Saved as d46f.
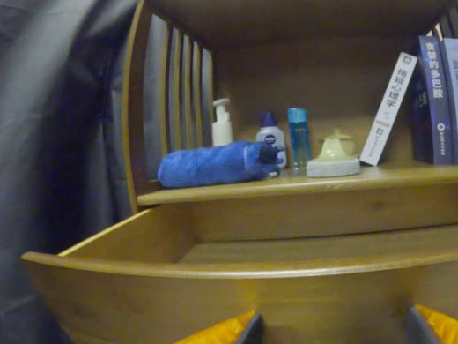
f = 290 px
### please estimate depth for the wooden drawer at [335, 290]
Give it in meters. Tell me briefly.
Its depth is about 0.122m.

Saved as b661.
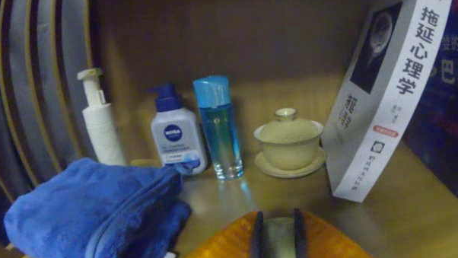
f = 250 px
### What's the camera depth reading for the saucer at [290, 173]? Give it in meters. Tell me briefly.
The saucer at [290, 173] sits about 0.267m away.

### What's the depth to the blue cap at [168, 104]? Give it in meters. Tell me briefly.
0.300m, roughly.

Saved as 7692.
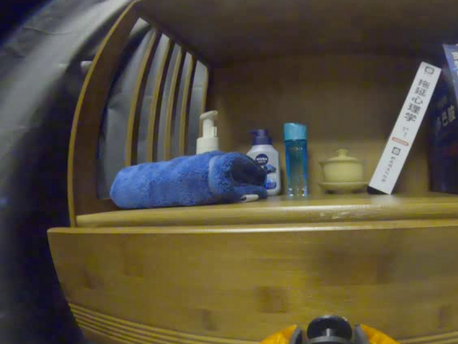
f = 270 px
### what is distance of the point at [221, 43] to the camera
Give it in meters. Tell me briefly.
Roughly 0.507m from the viewpoint.

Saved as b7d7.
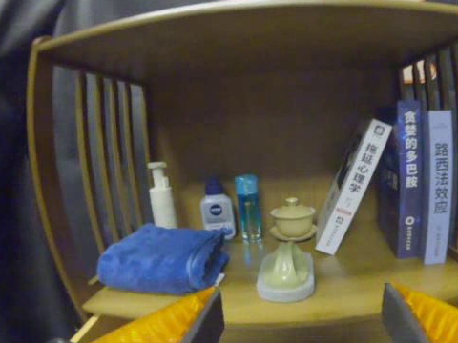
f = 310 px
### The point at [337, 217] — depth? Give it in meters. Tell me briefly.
0.450m.

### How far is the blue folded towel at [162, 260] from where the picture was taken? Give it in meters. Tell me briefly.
0.391m.

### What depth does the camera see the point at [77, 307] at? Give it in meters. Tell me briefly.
I'd say 0.343m.

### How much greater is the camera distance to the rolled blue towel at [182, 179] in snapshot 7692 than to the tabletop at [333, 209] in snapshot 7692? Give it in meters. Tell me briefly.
0.113m more distance.

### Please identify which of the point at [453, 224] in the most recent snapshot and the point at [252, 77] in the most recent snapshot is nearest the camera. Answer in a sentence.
The closer one is the point at [453, 224] in the most recent snapshot.

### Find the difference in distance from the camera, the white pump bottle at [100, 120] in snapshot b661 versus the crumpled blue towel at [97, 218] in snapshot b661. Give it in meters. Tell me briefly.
Around 0.139m deeper.

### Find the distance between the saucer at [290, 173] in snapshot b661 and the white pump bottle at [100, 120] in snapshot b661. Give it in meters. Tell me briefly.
It comes to 0.248m.

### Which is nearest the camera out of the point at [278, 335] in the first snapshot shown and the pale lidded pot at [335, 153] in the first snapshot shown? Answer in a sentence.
The point at [278, 335] in the first snapshot shown is closest.

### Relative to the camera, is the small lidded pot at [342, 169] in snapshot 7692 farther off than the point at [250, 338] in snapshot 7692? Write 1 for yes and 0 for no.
1

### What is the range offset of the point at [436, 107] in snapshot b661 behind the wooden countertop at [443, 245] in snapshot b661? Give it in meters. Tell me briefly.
Approximately 0.075m.

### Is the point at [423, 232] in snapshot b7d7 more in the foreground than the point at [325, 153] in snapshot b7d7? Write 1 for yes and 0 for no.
1

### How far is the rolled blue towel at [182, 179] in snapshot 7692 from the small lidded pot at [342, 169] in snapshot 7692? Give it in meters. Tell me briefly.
Somewhere around 0.251m.

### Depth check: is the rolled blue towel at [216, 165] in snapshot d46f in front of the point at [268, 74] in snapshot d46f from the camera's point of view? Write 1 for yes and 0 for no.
1

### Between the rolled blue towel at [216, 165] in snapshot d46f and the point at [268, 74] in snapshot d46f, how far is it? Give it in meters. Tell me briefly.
~0.383m

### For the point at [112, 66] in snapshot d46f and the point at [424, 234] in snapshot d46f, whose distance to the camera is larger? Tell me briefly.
The point at [112, 66] in snapshot d46f is farther.

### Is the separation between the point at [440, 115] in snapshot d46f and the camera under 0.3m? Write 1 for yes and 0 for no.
0

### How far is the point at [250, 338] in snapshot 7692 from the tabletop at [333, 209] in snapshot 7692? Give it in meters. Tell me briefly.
Around 0.120m, point to point.

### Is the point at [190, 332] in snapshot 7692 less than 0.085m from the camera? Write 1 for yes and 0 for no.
0

